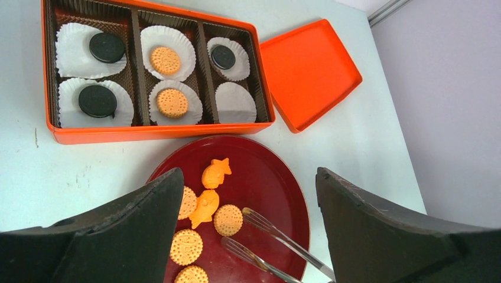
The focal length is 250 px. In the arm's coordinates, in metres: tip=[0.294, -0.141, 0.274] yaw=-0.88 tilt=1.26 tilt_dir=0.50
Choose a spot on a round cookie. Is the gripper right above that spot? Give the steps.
Round cookie: at (228, 219)
Going straight down, the gripper lands at: (159, 205)
Gap right in the picture ≈ 0.105 m
Gap up in the picture ≈ -0.019 m
Picture right, in the arm's axes = (cos(yaw), sin(yaw)) = (cos(-0.88), sin(-0.88)) = (0.637, -0.771)
Picture up, in the arm's axes = (-sin(yaw), cos(yaw)) = (0.771, 0.637)
Move = gap right × picture right + gap up × picture up = 0.105 × (0.637, -0.771) + (-0.019) × (0.771, 0.637) = (0.052, -0.093) m
New position = tip + move = (0.294, -0.141) + (0.052, -0.093) = (0.346, -0.234) m
Length of the move = √(0.052² + (-0.093)²) = 0.107 m
Lined up (within 0.02 m)? 0.107 ≥ 0.02, so no
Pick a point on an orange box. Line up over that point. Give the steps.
Orange box: at (147, 131)
Going straight down, the gripper lands at: (159, 205)
Gap right in the picture ≈ -0.034 m
Gap up in the picture ≈ 0.091 m
Picture right, in the arm's axes = (cos(yaw), sin(yaw)) = (cos(-0.88), sin(-0.88)) = (0.637, -0.771)
Picture up, in the arm's axes = (-sin(yaw), cos(yaw)) = (0.771, 0.637)
Move = gap right × picture right + gap up × picture up = -0.034 × (0.637, -0.771) + 0.091 × (0.771, 0.637) = (0.049, 0.084) m
New position = tip + move = (0.294, -0.141) + (0.049, 0.084) = (0.343, -0.057) m
Length of the move = √(0.049² + 0.084²) = 0.097 m
Already lined up (within 0.02 m)? 0.097 ≥ 0.02, so no
